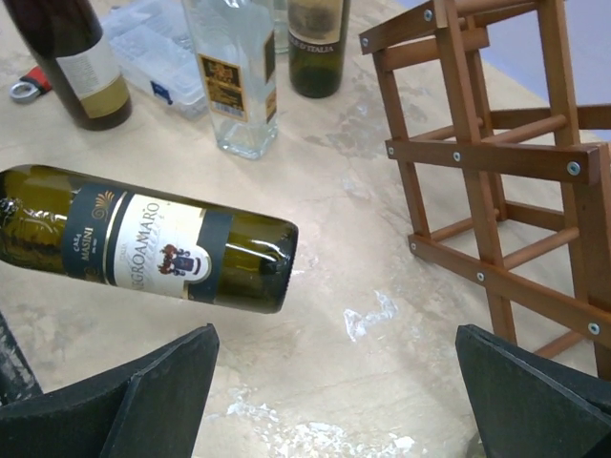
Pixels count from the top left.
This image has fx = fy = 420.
How far does the TCP still need to travel forward to reach the level of the wine bottle at (317, 28) (inches)? Reply in plain English. The axial distance from the jaws to the wine bottle at (317, 28) is 17 inches.
With respect to the gripper, is the label at (143, 243) located on the left or on the right? Reply in plain English. For alignment with the label at (143, 243), the direction of travel is left.
How far should I advance the hand so its fingertips are level with the label at (143, 243) (inches)? Reply in plain English. The approach-axis offset between the TCP and the label at (143, 243) is 4 inches.
Please say whether the wine bottle at (317, 28) lies to the right of the robot's hand. Write 1 for yes and 0 for no. 0
